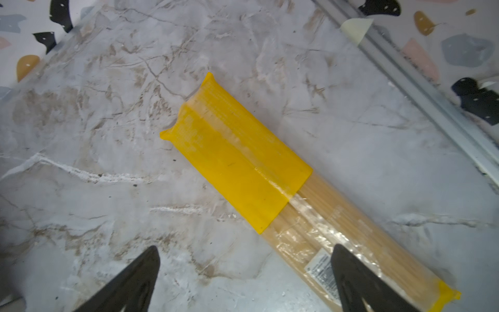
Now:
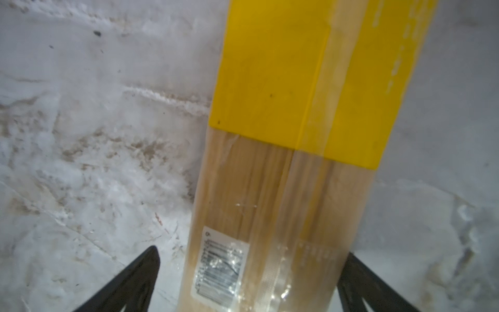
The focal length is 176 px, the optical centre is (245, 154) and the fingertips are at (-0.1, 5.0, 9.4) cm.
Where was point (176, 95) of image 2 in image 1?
[178, 206]
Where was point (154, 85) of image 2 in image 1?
[166, 203]
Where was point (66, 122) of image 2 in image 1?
[117, 236]
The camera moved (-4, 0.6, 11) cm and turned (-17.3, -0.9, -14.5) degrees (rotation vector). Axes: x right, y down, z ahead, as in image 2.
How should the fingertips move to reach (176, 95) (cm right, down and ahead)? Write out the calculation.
Same point in image 1: (178, 206)
Lens distortion: small, but non-square pixels can throw off triangulation
Depth ≈ 10.8 cm
Right of the camera ≈ -4.3 cm
Down from the camera ≈ -3.4 cm
Offset = (right, down, depth) − fingertips = (-4.3, -3.4, 10.8) − (-0.1, 5.0, 9.4) = (-4.2, -8.4, 1.4) cm
Would closing now pinch that exact spot? no
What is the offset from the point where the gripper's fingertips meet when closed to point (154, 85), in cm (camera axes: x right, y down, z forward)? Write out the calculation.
Same point in image 1: (166, 203)
Lens distortion: small, but non-square pixels can throw off triangulation
Depth ≈ 11.0 cm
Right of the camera ≈ -5.7 cm
Down from the camera ≈ -4.0 cm
Offset = (right, down, depth) − fingertips = (-5.7, -4.0, 11.0) − (-0.1, 5.0, 9.4) = (-5.6, -9.0, 1.6) cm
Would closing now pinch that exact spot? no
